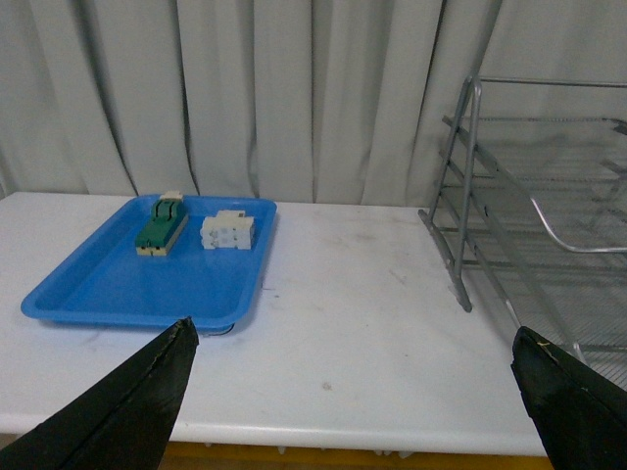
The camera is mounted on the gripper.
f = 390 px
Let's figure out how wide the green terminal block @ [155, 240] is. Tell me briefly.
Looks like 2.0 inches.

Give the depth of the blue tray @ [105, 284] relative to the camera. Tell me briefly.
20.9 inches from the camera.

